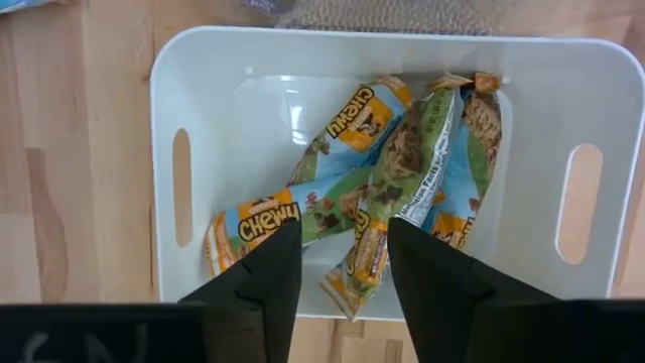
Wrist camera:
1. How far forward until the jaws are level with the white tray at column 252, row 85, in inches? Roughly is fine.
4 in.
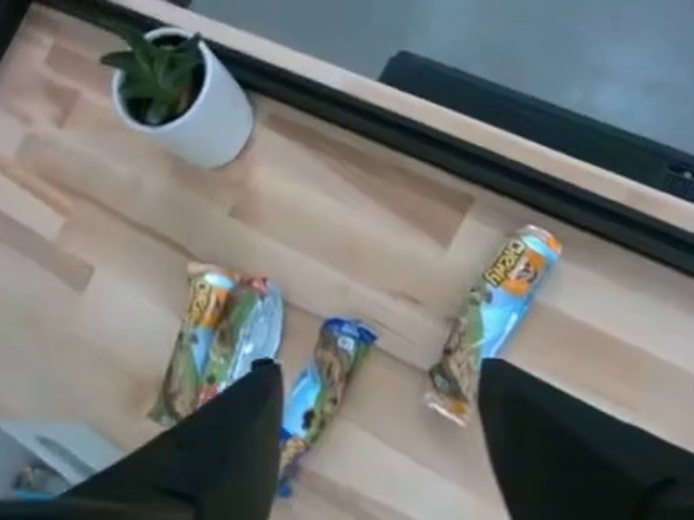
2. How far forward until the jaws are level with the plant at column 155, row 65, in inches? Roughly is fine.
11 in.
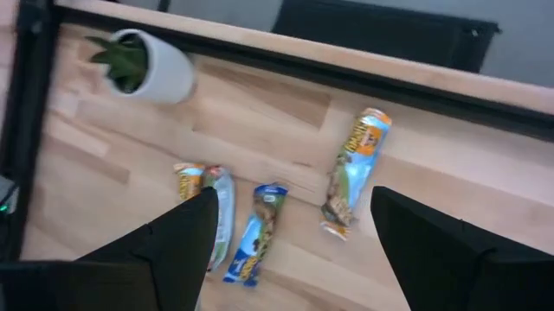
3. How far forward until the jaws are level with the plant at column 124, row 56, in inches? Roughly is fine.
9 in.
